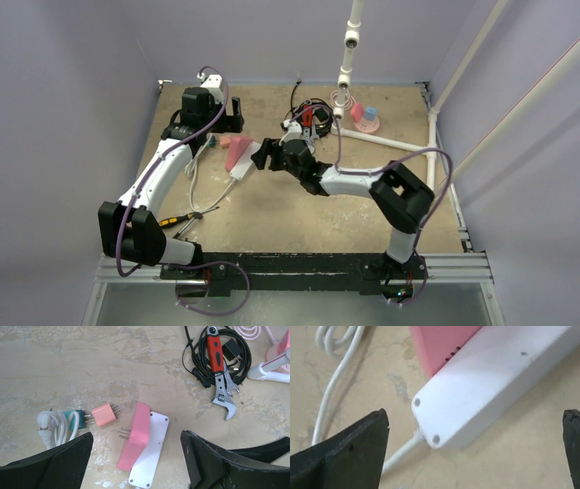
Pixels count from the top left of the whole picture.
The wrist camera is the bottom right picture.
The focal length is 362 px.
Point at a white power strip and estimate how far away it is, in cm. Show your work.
Position in the image: (511, 362)
Edges: (459, 350), (513, 403)
Span in pixels = sqrt((513 - 459)**2 + (403 - 350)**2) = 76 px
True span ~ 5.6 cm
Distance from the camera = focal length * true span / span in pixels = 362 * 5.6 / 76 = 26.7 cm
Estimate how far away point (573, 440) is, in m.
0.134
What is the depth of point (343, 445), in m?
0.103
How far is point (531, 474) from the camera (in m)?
0.249
